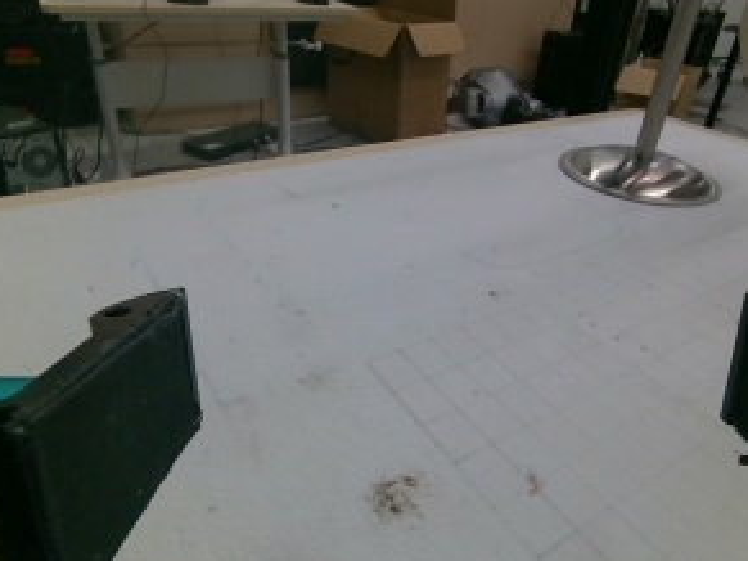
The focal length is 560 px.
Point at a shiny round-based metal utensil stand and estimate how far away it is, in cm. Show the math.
Position in the image: (659, 181)
Opposite edges: (561, 161), (717, 189)
Size in pixels = √((717 - 561)² + (189 - 161)²) = 158 px
Actual size ≈ 14.3 cm
Distance = focal length · actual size / size in pixels = 560 · 14.3 / 158 = 50.7 cm
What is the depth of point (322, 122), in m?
2.543
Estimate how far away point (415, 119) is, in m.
2.225
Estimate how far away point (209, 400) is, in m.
0.245
